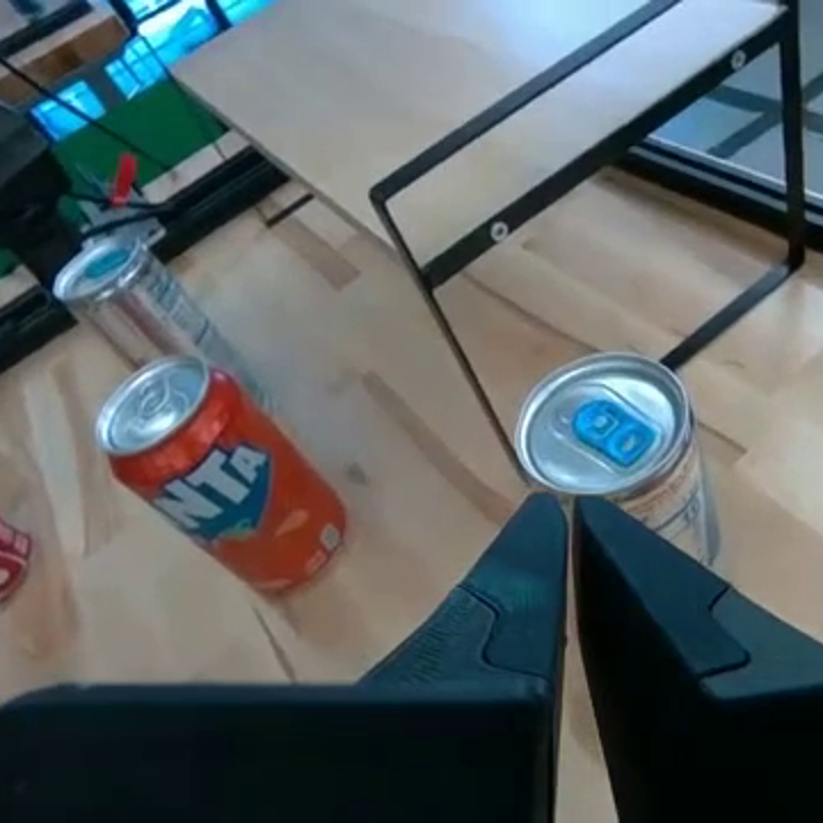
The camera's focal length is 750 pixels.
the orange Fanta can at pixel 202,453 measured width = 6.2 centimeters.
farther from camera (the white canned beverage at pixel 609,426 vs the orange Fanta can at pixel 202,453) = The orange Fanta can.
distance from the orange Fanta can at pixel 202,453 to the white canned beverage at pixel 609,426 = 18.3 centimeters.
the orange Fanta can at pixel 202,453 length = 12.8 centimeters.
